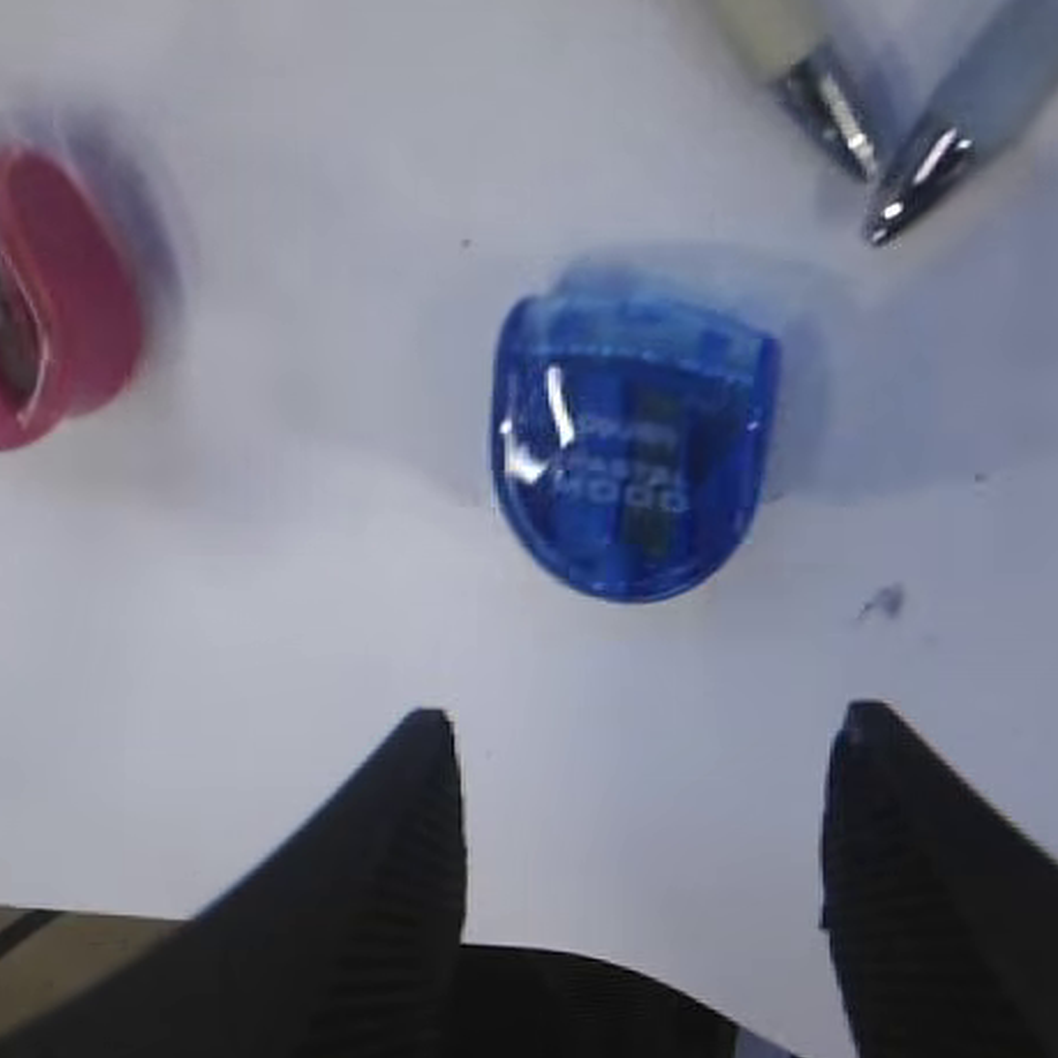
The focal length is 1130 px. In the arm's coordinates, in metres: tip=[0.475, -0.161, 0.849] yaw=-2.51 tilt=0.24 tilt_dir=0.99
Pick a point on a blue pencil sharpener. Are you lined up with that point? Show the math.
Blue pencil sharpener: pixel (635, 404)
Where the gripper would land: (686, 576)
Gap right in the picture: about -0.008 m
Gap up in the picture: about 0.022 m
Picture right, in the arm's axes = (cos(yaw), sin(yaw)) = (cos(-2.51), sin(-2.51)) = (-0.807, -0.590)
Picture up, in the arm's axes = (-sin(yaw), cos(yaw)) = (0.590, -0.807)
Move = gap right * picture right + gap up * picture up = -0.008 * (-0.807, -0.590) + 0.022 * (0.590, -0.807) = (0.019, -0.013) m
Target = tip + move = (0.475, -0.161) + (0.019, -0.013) = (0.494, -0.174) m
Length of the move = sqrt(0.019^2 + (-0.013)^2) = 0.023 m
Lined up (within 0.02 m)? 0.023 >= 0.02, so no
